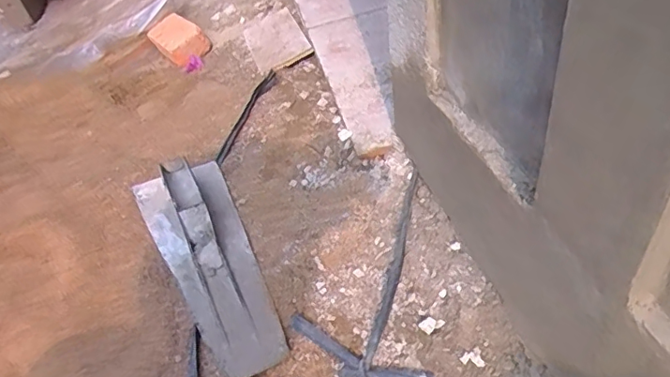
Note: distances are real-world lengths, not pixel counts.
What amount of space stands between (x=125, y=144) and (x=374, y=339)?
0.449 m

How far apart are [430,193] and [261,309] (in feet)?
0.709

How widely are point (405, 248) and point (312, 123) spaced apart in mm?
259

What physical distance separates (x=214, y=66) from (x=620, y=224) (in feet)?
2.561

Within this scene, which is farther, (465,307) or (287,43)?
(287,43)

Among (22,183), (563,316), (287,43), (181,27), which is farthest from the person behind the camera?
(181,27)

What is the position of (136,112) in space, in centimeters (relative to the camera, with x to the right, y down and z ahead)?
(-30.2, -11.6, 81.0)

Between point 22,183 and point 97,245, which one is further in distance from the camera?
point 22,183

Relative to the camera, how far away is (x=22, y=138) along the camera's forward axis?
2.386 ft

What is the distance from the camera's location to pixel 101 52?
115.0cm

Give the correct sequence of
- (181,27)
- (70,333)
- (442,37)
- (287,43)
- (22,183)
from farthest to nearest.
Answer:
(181,27), (287,43), (22,183), (70,333), (442,37)

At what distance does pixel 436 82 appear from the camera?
0.492 metres

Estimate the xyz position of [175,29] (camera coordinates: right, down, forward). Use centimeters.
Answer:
(-30.0, -30.0, 100.5)

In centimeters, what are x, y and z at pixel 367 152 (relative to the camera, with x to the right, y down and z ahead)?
(4.0, -4.3, 63.7)

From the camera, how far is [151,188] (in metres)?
0.632

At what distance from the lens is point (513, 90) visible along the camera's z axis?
1.259 ft

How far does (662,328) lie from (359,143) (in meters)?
0.401

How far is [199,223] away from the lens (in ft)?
1.796

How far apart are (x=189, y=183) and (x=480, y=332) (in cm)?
33.6

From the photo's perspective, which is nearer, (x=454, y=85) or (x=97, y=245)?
(x=454, y=85)

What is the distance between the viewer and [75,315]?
0.534 metres

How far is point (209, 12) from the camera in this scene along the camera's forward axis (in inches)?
44.50

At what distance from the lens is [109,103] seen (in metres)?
0.817
